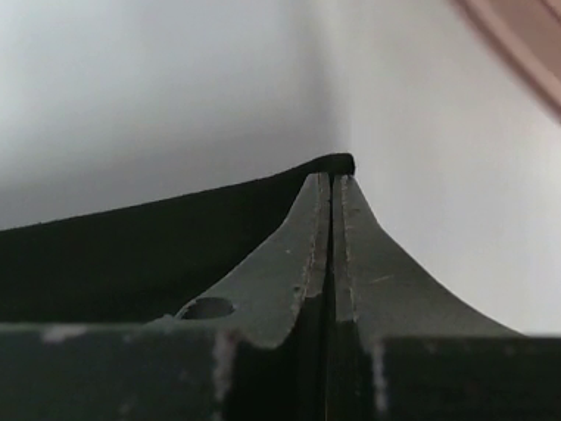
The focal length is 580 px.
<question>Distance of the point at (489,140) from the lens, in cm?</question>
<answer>The point at (489,140) sits about 24.4 cm away.</answer>
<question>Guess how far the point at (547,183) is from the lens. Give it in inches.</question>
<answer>Somewhere near 9.4 in.</answer>
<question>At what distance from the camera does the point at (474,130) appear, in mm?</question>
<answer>Estimated at 245 mm.</answer>
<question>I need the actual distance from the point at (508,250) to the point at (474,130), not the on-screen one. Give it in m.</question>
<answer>It's about 0.057 m.</answer>
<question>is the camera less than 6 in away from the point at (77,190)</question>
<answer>no</answer>
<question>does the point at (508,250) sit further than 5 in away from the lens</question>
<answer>yes</answer>
